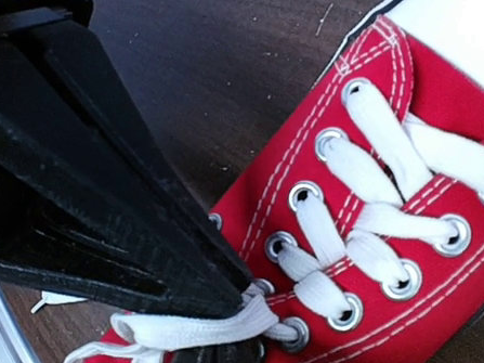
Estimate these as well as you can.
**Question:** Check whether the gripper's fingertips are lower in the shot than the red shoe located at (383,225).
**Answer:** yes

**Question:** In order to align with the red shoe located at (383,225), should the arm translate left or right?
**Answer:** right

